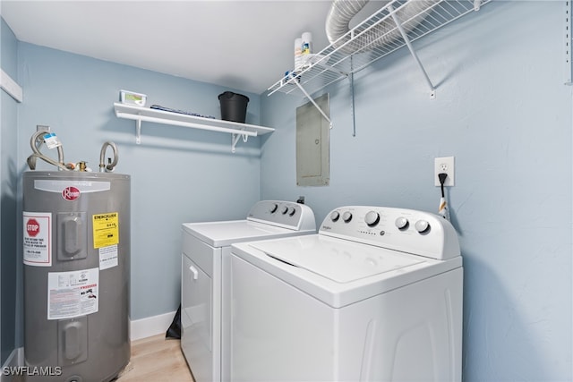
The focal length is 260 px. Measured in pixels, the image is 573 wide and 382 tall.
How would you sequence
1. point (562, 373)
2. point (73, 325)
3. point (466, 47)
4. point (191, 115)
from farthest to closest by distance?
point (191, 115), point (73, 325), point (466, 47), point (562, 373)

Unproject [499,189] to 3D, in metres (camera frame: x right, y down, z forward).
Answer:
(0.79, -0.01, 0.96)

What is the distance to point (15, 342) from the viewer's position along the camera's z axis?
165cm

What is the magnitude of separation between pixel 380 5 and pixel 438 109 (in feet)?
1.98

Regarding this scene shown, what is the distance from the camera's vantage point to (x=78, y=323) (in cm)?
140

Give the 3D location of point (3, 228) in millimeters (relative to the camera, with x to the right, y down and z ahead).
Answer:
(-1670, 222, 1520)

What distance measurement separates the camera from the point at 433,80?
3.85 feet

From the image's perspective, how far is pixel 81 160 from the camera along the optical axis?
1838mm

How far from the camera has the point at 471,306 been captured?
104 centimetres

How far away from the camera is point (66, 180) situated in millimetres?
1355

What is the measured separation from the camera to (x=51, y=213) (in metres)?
1.34

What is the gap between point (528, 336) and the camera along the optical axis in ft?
2.94

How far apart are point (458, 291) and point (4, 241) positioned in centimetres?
240

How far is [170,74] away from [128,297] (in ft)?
5.71

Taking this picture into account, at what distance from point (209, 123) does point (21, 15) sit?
3.85ft

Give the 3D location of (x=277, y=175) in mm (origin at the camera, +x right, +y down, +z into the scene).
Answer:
(-77, -137, 2328)

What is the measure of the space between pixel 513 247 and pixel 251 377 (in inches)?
43.6

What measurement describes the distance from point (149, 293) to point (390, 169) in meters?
2.04

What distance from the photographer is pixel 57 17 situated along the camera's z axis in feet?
4.76

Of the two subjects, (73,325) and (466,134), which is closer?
(466,134)

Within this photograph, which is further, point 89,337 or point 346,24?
point 89,337

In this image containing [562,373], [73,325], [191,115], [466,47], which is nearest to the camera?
[562,373]

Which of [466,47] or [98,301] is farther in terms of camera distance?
[98,301]
